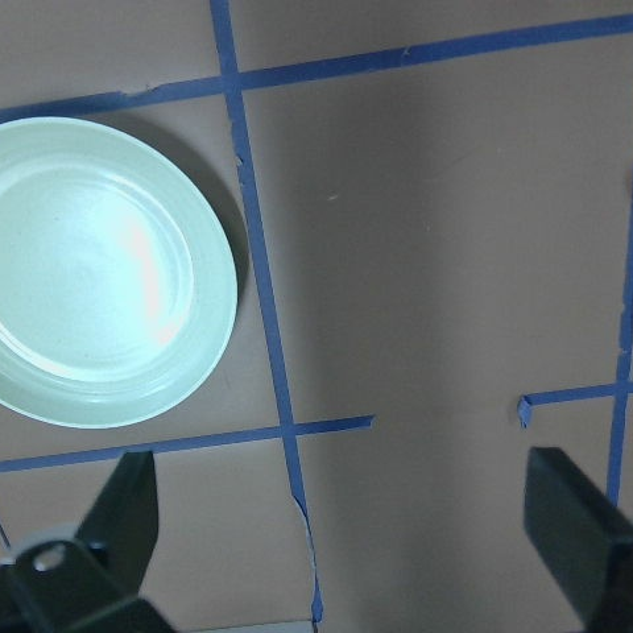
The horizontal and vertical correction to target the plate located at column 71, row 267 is 157 mm to the left and 21 mm up.
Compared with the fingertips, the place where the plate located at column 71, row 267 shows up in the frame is higher.
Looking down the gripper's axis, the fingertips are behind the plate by 233 mm.
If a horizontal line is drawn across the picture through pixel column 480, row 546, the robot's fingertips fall above it.
